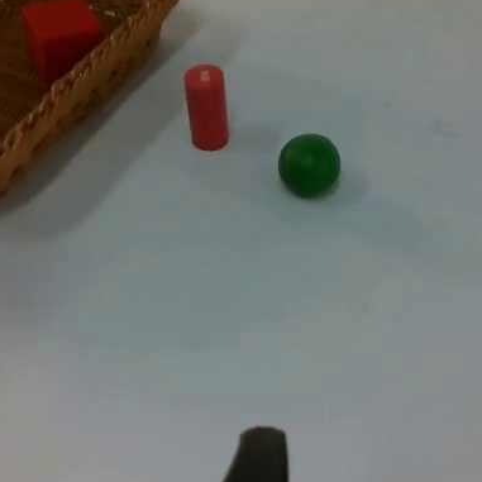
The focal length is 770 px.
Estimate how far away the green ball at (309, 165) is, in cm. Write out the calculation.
Actual span ≈ 4.4 cm
Opposite edges: (309, 134), (309, 196)
Apparent span = 196 - 134 = 62 px
Depth = focal length * actual span / apparent span = 770 * 4.4 / 62 = 54.6 cm
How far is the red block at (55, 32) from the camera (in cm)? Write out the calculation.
Actual span ≈ 5.9 cm
Opposite edges: (30, 51), (90, 7)
Apparent span = sqrt((90 - 30)^2 + (51 - 7)^2) = 74 px
Depth = focal length * actual span / apparent span = 770 * 5.9 / 74 = 61.4 cm
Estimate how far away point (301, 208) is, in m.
0.559
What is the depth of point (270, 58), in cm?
68.1
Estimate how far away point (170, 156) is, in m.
0.599
